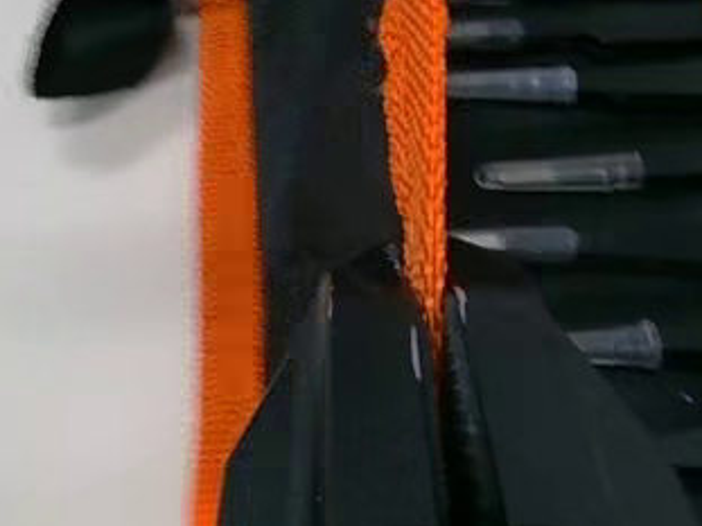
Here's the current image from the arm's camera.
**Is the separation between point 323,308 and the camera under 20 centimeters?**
Yes.

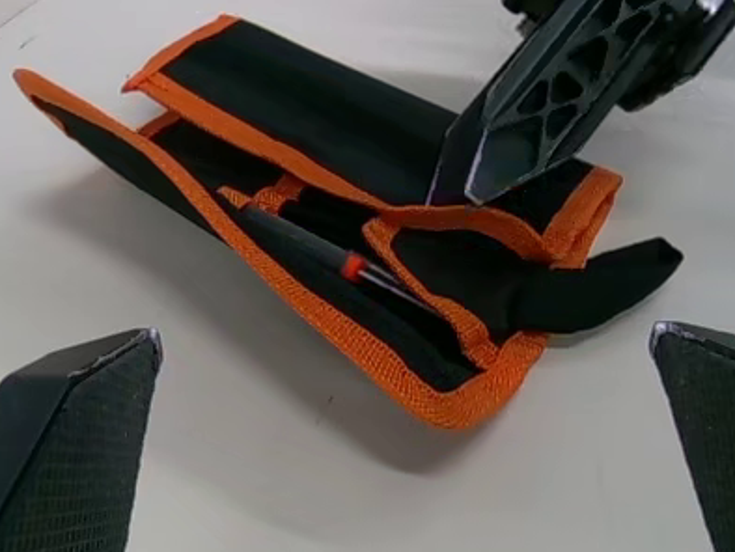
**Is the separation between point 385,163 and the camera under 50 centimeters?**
Yes.

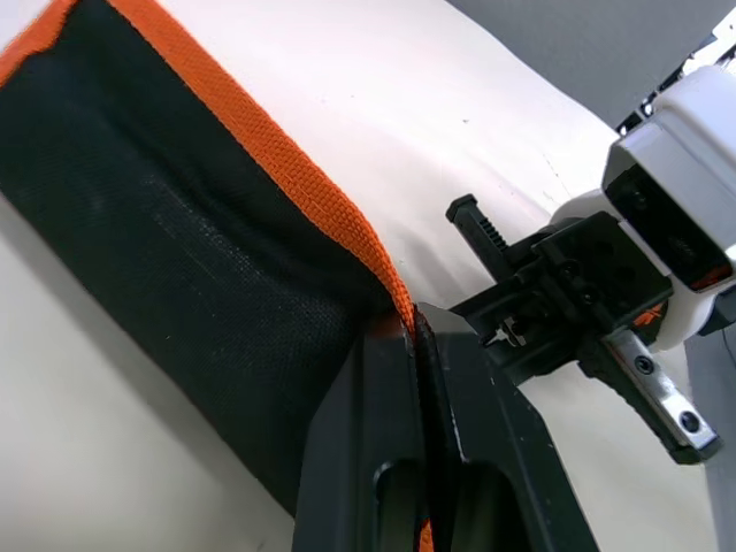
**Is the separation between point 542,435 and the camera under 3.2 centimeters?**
No.

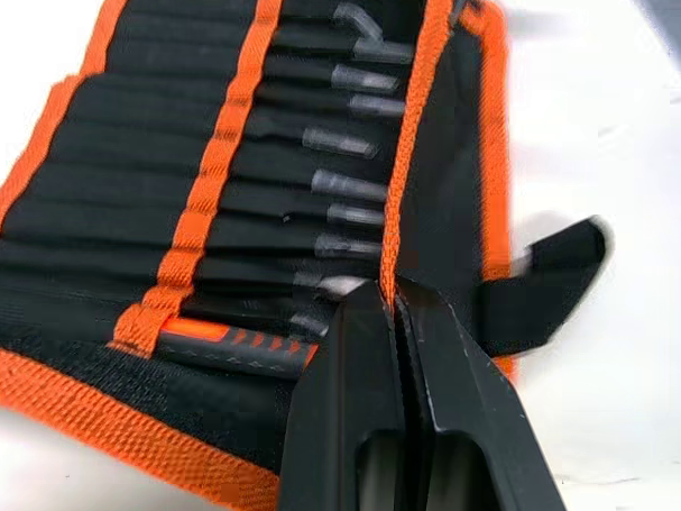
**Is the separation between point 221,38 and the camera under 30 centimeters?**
Yes.

